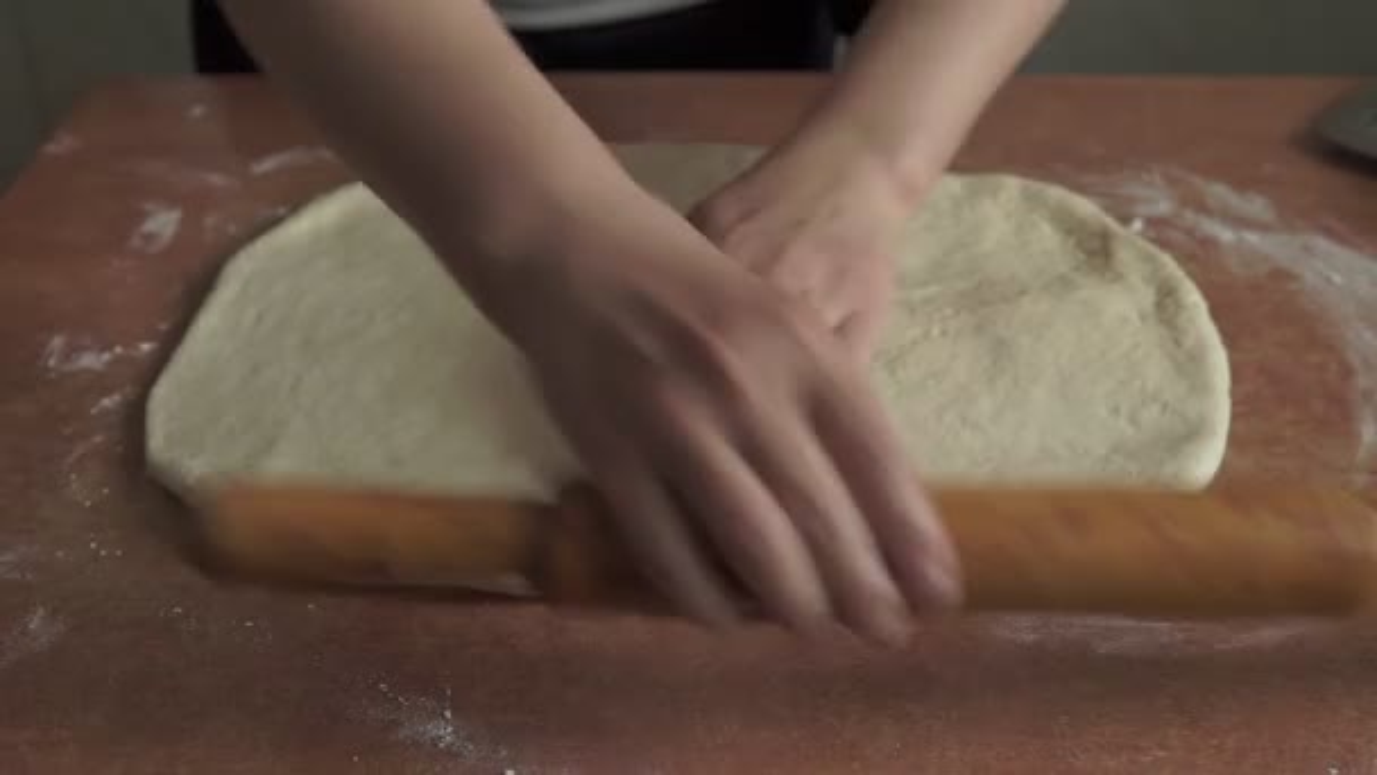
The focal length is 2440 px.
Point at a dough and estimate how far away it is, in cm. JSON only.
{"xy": [465, 409], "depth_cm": 89.8}
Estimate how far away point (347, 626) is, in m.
0.829
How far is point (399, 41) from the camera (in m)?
0.769
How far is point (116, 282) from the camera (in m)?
0.990
